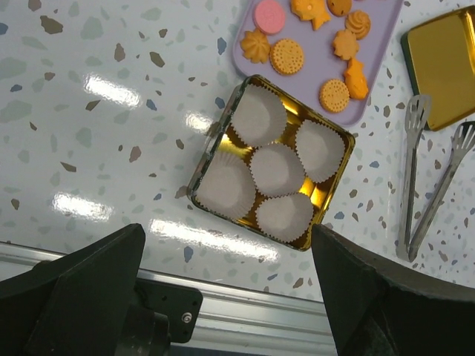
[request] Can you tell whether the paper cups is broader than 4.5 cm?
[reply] yes
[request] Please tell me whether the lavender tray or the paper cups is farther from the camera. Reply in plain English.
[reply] It would be the lavender tray.
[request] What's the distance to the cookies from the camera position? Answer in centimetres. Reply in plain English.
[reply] The camera is 38.9 cm from the cookies.
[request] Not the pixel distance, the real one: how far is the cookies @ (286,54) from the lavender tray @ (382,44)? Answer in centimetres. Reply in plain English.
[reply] Looks like 17.4 cm.
